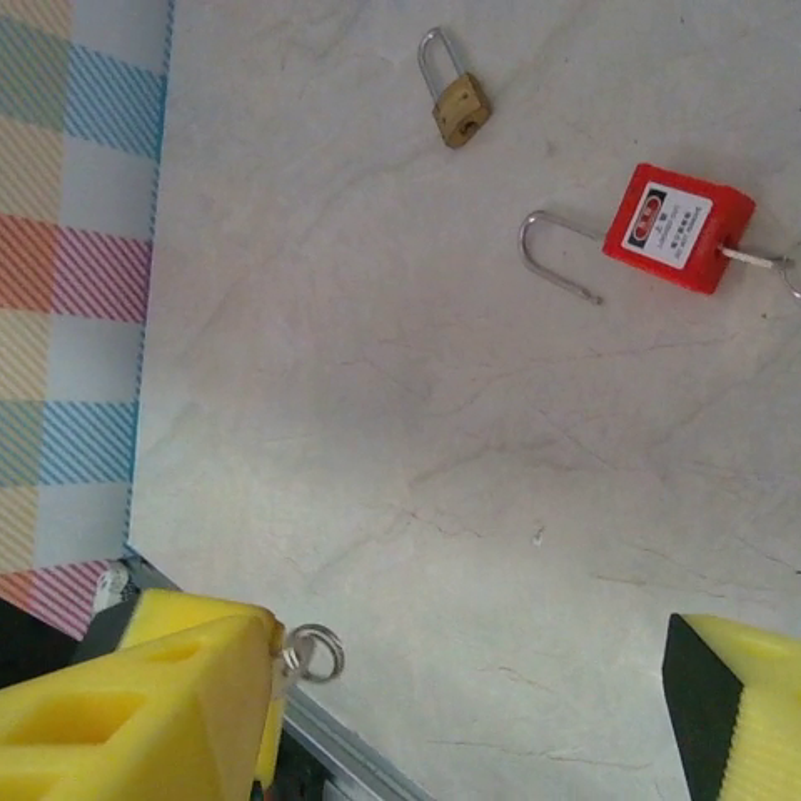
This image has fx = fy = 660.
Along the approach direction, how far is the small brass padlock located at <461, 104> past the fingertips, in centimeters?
30.9 cm.
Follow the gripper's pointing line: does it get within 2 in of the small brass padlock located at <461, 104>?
No.
